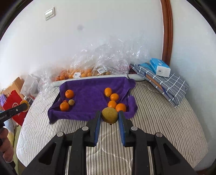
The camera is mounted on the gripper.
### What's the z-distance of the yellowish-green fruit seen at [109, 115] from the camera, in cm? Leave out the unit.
10.8

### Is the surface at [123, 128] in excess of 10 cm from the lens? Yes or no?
No.

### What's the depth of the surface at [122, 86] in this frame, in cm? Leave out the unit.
37.7

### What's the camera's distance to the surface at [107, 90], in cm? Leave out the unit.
34.1

